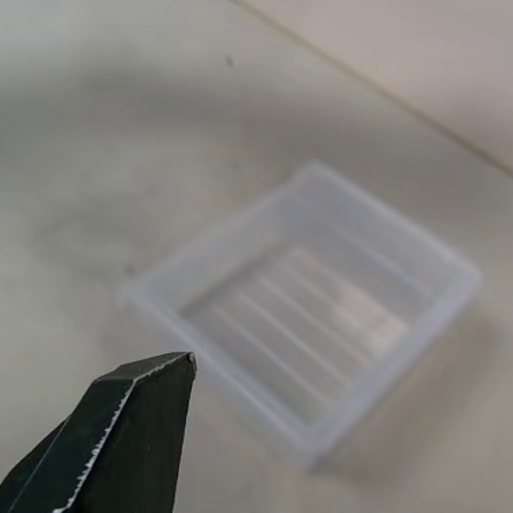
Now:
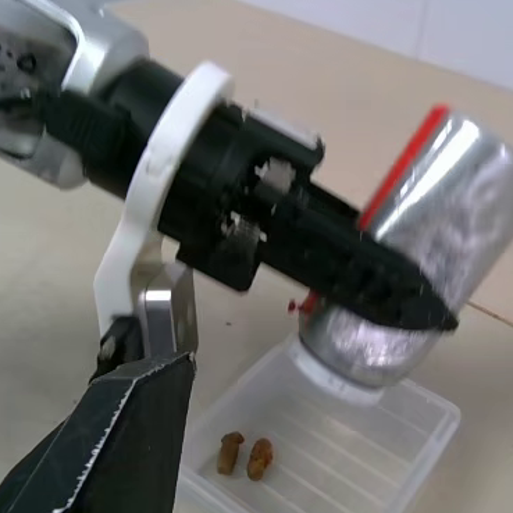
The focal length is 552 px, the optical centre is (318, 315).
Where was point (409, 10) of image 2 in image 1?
out of view
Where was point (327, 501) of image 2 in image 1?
[307, 351]
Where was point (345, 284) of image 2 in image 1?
moved
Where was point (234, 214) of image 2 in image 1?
moved
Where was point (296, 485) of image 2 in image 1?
[275, 330]
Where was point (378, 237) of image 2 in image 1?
moved
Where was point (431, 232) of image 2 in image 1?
moved
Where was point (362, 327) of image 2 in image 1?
moved
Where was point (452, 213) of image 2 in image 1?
moved
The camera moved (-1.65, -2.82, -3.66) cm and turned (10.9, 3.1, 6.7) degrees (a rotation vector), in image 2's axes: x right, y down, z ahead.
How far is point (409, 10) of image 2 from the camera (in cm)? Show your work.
Same point in image 1: out of view, so can't triangulate
Estimated depth ≈ 71.6 cm
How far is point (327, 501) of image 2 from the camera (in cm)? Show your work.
Same point in image 1: (307, 351)
Lens distortion: small
Without the rotation = (307, 351) rotated by (-10.9, -3.1, -6.7) degrees = (287, 462)
Parallax in x = 287 - 327 = -40 px
Pixels from centre = 287 - 318 = -31 px
Depth = (focal length * move right - pixels from centre * move ahead) / parallax = (552 * (-1.65) - (-31) * (-3.66)) / (-40) = (-910.8 - 113.46) / (-40) = -1024.26 / (-40) = 25.6 cm
